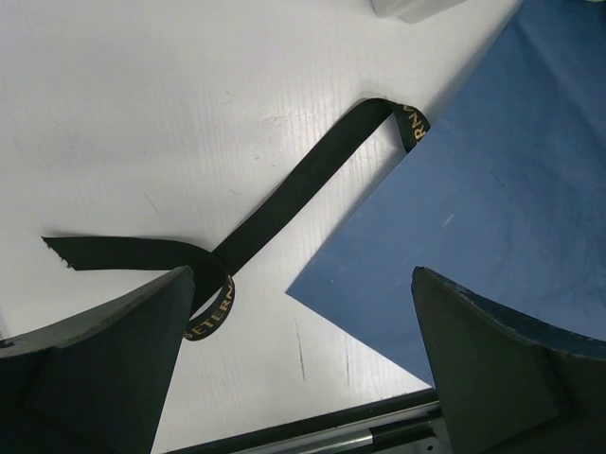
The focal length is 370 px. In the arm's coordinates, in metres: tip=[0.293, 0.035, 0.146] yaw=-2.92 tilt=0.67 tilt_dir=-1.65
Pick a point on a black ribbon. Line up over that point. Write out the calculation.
Black ribbon: pixel (85, 253)
Spot straight below the gripper: (264, 212)
Error right in the image ≈ -0.124 m
Error up in the image ≈ -0.022 m
Image right, in the arm's axes = (cos(yaw), sin(yaw)) = (cos(-2.92), sin(-2.92)) = (-0.976, -0.220)
Image up, in the arm's axes = (-sin(yaw), cos(yaw)) = (0.220, -0.976)
Move = error right × image right + error up × image up = -0.124 × (-0.976, -0.220) + (-0.022) × (0.220, -0.976) = (0.116, 0.049) m
Goal = tip + move = (0.293, 0.035) + (0.116, 0.049) = (0.409, 0.084) m
Length of the move = √(0.116² + 0.049²) = 0.126 m
Lined up to begin with (within 0.02 m)? 0.126 ≥ 0.02, so no
